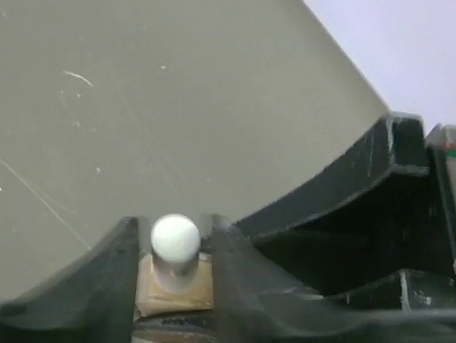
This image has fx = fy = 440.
<question>whats the distance to the cap at <175, 237> from the gripper fingers
In cm, please. Digits only.</question>
<answer>1.3</answer>
